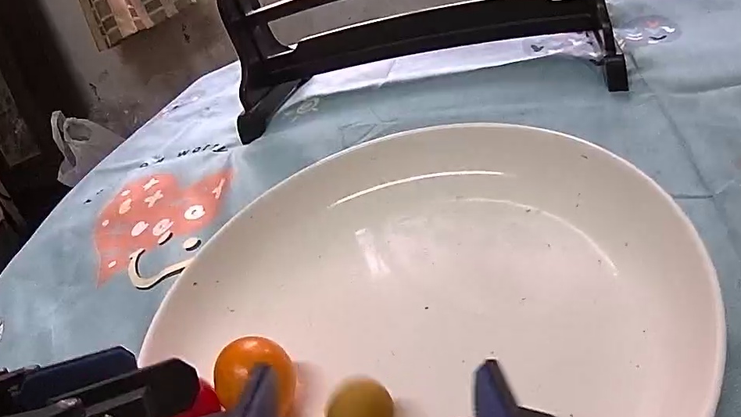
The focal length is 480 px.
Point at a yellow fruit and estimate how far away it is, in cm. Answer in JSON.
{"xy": [356, 412], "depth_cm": 17.2}
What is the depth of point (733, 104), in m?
0.255
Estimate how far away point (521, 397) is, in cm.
17.3
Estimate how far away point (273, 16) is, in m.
0.434
